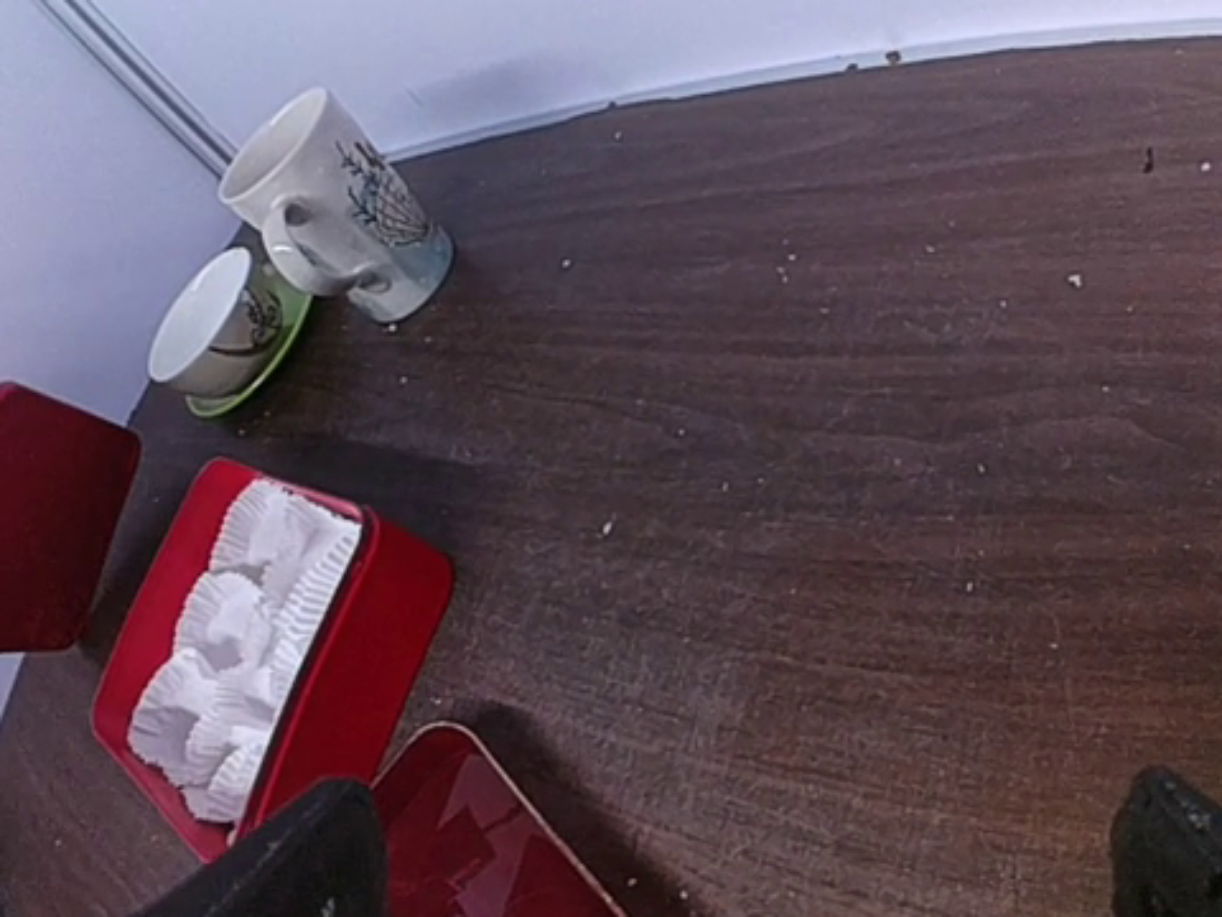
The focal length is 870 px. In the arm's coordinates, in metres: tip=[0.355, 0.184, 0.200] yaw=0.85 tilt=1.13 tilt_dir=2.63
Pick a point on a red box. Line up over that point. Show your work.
Red box: pixel (370, 648)
Going straight down, the gripper lands at: (994, 892)
Offset right in the picture ~ -0.247 m
Offset up in the picture ~ 0.109 m
Picture right, in the arm's axes = (cos(yaw), sin(yaw)) = (cos(0.85), sin(0.85)) = (0.660, 0.751)
Picture up, in the arm's axes = (-sin(yaw), cos(yaw)) = (-0.751, 0.660)
Move = offset right * picture right + offset up * picture up = -0.247 * (0.660, 0.751) + 0.109 * (-0.751, 0.660) = (-0.245, -0.114) m
Target = tip + move = (0.355, 0.184) + (-0.245, -0.114) = (0.110, 0.070) m
Distance to move = sqrt((-0.245)**2 + (-0.114)**2) = 0.270 m
Already lined up (within 0.02 m)? 0.270 >= 0.02, so no
